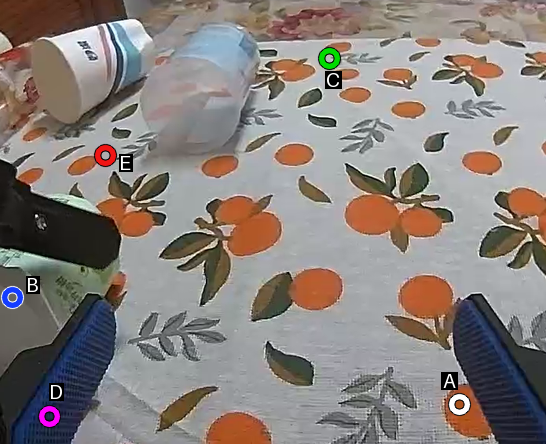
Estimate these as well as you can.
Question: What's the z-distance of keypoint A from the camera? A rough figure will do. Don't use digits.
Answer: one hundred forty-one millimetres

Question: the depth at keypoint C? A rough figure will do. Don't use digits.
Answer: three hundred fifty-seven millimetres

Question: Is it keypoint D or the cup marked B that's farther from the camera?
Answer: the cup marked B

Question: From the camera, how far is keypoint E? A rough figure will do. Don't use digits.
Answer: two hundred ninety-seven millimetres

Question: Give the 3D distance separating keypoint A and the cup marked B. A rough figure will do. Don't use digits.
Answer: one hundred forty-seven millimetres

